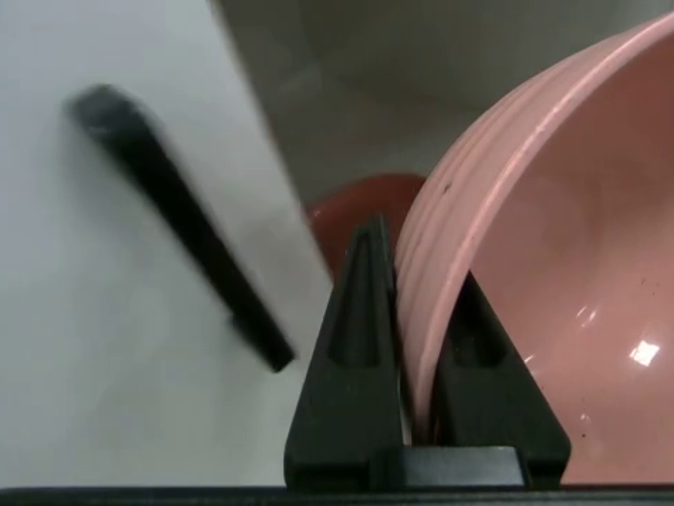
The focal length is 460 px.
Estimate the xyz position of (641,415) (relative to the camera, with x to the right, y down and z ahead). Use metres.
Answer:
(0.108, 0.058, 0.156)

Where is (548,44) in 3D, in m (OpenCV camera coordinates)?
(0.205, -0.201, 0.436)

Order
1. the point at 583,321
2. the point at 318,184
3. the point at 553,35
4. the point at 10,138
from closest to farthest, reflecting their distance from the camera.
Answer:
1. the point at 10,138
2. the point at 583,321
3. the point at 553,35
4. the point at 318,184

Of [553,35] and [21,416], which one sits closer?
[21,416]

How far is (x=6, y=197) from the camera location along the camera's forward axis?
111mm

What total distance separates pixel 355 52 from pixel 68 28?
59.5cm

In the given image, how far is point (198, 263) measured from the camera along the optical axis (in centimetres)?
13.1

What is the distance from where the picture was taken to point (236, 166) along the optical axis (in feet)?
0.485

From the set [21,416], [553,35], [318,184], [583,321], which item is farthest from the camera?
[318,184]

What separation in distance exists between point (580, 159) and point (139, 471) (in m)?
0.180

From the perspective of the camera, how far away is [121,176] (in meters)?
0.125

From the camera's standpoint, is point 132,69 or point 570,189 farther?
point 570,189

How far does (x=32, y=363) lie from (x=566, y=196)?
16.4 centimetres

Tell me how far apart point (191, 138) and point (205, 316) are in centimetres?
6.0

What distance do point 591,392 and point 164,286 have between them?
5.95 inches

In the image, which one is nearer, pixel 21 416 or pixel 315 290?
pixel 21 416

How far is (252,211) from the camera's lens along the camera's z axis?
0.157 metres

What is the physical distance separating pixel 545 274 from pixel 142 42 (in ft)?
0.456

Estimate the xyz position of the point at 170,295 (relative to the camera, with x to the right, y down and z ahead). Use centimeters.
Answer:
(-5.1, 1.4, 14.8)

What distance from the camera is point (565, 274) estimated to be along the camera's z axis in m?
0.158

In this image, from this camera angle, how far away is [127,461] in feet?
0.525

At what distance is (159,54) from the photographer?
12.0cm

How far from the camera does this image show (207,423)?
0.178 meters
